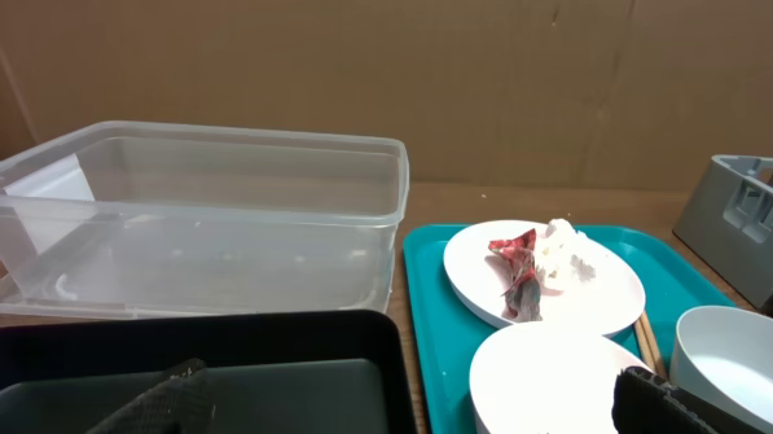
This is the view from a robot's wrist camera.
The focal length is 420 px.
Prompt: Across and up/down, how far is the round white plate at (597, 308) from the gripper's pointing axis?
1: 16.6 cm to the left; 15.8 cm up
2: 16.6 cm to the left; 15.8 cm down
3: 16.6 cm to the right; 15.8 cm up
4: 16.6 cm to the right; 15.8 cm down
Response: 4

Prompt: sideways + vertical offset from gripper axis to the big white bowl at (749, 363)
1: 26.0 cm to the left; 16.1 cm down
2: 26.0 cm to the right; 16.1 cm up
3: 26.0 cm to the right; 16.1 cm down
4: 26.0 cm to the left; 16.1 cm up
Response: 3

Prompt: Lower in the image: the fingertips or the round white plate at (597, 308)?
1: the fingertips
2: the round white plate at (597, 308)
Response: 1

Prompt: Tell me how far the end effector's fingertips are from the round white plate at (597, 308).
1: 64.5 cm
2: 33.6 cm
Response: 2

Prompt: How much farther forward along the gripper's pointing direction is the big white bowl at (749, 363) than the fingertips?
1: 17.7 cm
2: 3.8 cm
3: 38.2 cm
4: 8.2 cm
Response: 1

